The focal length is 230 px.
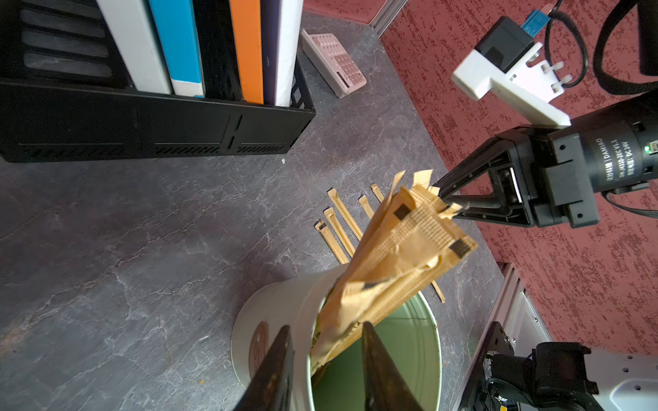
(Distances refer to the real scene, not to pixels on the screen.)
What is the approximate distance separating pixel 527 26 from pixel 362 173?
26.8 cm

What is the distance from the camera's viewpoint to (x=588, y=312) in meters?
0.550

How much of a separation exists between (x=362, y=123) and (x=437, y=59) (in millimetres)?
337

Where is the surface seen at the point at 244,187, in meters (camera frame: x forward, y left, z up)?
(0.285, 0.101, 0.019)

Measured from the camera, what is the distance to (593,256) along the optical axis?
1.686 feet

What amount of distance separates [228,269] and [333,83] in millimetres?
350

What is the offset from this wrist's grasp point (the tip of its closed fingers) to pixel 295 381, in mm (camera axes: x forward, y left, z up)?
(17, 15, -31)

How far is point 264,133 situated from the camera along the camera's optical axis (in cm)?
26.8

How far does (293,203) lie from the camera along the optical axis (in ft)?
1.039

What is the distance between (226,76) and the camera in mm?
232

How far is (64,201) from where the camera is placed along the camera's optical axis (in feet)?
0.636

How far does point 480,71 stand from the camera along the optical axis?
18.2cm

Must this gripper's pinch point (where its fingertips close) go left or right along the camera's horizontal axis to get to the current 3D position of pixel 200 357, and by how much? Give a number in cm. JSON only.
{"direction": "left", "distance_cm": 11.4}

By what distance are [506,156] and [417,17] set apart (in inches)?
24.38

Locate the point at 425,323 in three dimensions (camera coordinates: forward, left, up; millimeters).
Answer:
(171, -73, -83)

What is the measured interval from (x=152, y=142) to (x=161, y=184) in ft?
0.135

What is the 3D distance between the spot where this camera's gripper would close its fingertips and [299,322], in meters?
0.035

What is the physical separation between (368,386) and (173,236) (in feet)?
0.737

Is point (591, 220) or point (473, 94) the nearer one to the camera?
point (591, 220)

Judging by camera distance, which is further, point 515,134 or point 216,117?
point 216,117

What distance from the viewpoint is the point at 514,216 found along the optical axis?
18.9cm

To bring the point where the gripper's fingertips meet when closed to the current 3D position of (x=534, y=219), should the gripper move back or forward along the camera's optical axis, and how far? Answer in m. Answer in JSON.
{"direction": "forward", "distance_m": 0.083}

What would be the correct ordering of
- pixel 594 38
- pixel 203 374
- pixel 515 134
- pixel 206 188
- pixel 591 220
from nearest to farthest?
pixel 591 220
pixel 515 134
pixel 203 374
pixel 206 188
pixel 594 38

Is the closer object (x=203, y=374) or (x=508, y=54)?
(x=508, y=54)

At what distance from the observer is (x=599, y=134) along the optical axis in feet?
0.526

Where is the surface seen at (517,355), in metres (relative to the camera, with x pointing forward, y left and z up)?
(0.496, -0.412, -0.306)

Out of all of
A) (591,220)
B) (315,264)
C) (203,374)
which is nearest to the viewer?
(591,220)
